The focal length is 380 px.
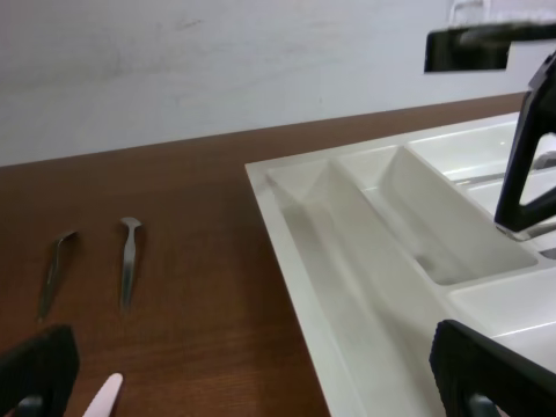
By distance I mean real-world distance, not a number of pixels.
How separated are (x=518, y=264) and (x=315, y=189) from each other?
20.0cm

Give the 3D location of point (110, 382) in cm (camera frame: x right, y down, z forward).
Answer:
(-12.0, 12.5, 26.2)

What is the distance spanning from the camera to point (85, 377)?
0.879 feet

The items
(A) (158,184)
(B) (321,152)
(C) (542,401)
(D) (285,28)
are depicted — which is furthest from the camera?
(D) (285,28)

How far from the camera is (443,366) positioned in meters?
0.092

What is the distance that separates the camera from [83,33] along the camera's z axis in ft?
1.612

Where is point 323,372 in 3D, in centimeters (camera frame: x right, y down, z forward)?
(2.5, 9.0, 20.7)

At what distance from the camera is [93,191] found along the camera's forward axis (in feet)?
1.598

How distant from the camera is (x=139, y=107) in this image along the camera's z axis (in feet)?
1.827

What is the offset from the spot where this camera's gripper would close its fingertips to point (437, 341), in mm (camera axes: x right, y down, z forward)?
(46, -1, 1)

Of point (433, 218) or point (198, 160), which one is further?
point (198, 160)

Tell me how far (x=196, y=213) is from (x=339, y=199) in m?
0.162

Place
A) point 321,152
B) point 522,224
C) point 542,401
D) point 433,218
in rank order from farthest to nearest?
point 321,152, point 433,218, point 522,224, point 542,401

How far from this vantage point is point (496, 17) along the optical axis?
201mm

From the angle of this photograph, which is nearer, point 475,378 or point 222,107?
point 475,378

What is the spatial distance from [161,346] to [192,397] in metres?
0.051

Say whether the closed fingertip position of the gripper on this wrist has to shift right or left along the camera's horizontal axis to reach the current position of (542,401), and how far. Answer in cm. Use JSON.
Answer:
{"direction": "right", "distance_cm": 4.9}

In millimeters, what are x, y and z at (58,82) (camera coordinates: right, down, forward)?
(-314, -180, 518)

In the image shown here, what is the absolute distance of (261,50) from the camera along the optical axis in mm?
543

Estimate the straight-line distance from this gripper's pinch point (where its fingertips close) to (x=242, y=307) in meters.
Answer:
0.224

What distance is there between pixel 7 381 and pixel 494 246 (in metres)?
0.325

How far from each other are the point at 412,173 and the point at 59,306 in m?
0.368

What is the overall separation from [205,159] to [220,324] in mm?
295

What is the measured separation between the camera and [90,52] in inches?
19.90

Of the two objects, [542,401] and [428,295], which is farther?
[428,295]

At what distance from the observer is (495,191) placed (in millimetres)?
351

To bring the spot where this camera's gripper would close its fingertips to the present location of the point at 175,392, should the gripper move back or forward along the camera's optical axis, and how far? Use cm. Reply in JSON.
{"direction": "forward", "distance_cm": 16.0}
